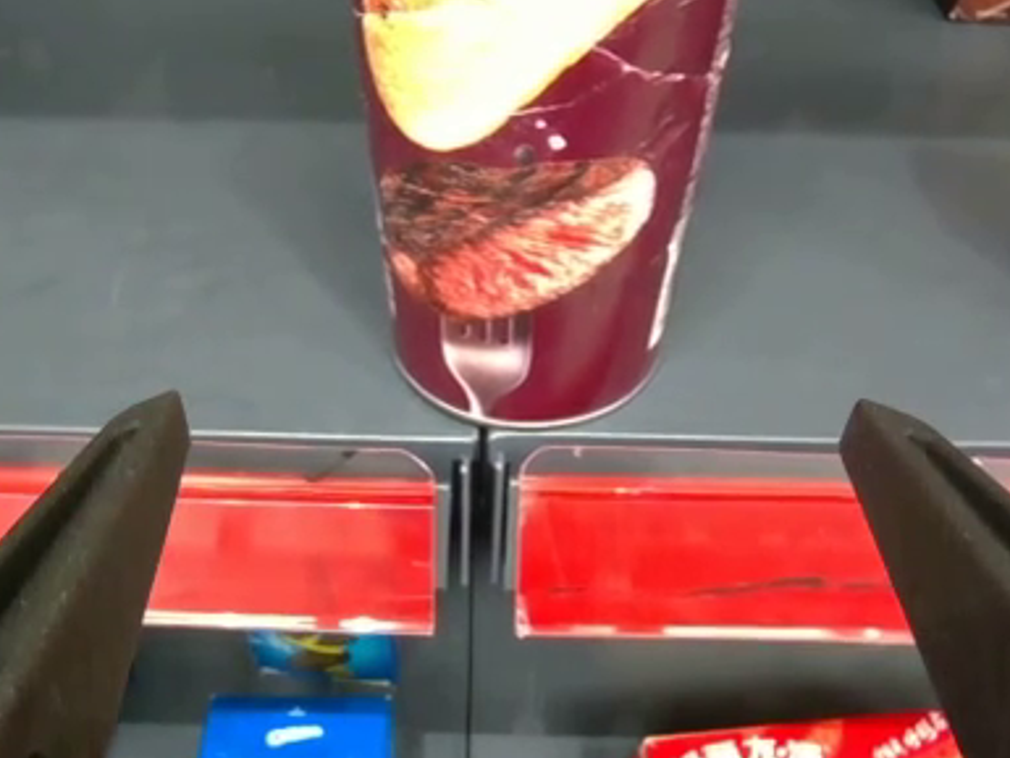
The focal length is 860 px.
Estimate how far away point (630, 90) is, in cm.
13.8
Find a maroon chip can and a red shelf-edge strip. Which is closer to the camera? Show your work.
Maroon chip can: at (544, 79), depth ≈ 13.6 cm
Red shelf-edge strip: at (659, 557), depth ≈ 19.4 cm
Comparison: 13.6 < 19.4
Closer to the camera: maroon chip can
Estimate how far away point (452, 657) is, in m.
0.592
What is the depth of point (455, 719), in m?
0.566
